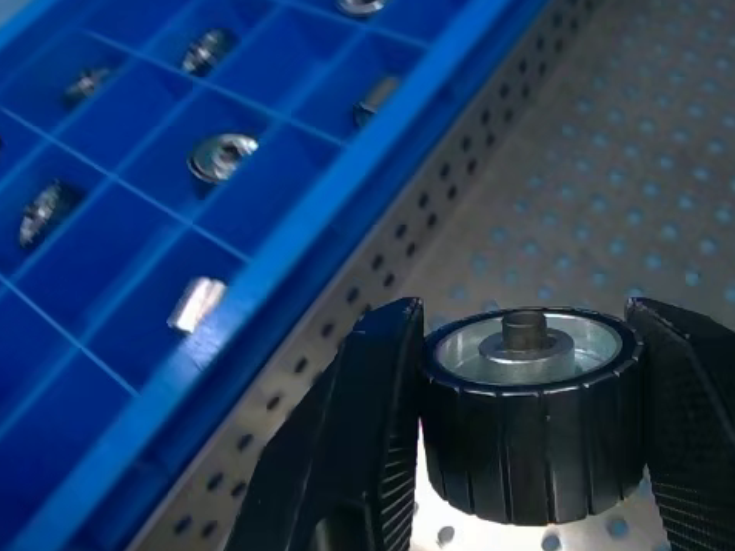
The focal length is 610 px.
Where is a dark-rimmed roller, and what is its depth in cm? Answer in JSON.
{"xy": [529, 411], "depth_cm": 7.6}
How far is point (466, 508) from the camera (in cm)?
8.3
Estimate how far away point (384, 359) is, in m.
0.075
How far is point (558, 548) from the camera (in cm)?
21.3
